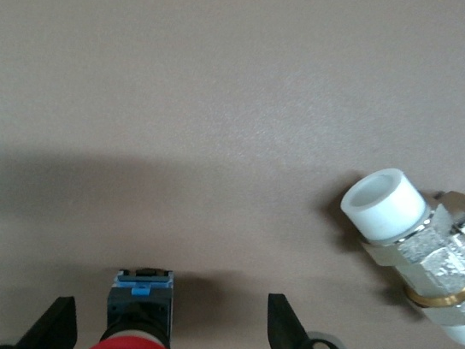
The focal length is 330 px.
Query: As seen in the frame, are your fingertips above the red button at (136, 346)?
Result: yes
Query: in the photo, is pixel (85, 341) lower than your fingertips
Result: yes
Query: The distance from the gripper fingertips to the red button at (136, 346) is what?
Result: 5.4 centimetres
